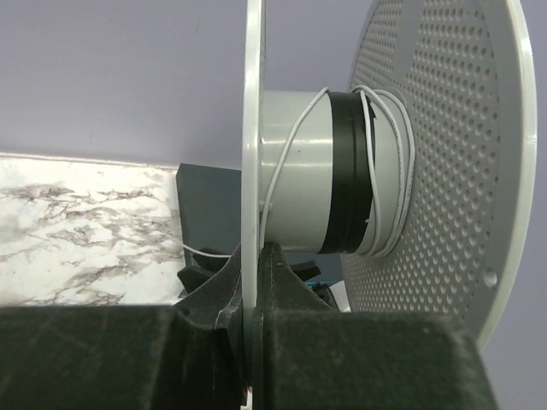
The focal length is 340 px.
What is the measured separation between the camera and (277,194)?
0.443 feet

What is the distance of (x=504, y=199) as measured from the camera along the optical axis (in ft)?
0.28

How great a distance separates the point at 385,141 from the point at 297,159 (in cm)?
3.7

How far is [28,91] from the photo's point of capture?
531 mm

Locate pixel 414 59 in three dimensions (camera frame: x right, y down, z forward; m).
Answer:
(0.057, -0.062, 0.137)

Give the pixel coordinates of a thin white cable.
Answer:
(402, 172)

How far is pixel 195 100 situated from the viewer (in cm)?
63.9

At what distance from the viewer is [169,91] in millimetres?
607

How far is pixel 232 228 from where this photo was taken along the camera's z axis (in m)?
0.69

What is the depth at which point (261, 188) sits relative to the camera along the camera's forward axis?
0.13 meters

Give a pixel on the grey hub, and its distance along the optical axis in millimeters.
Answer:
[295,171], 134 millimeters

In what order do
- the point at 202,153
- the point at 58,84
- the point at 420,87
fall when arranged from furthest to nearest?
the point at 202,153
the point at 58,84
the point at 420,87

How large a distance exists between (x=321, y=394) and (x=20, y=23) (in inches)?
23.92

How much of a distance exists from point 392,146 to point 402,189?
0.02m

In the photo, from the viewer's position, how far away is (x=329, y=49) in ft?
2.05

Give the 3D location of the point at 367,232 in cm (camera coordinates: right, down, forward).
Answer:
(4.0, 1.0, 14.7)

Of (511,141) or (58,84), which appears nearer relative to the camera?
(511,141)

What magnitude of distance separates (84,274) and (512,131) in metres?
0.62

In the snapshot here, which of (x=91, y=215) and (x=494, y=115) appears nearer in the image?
(x=494, y=115)
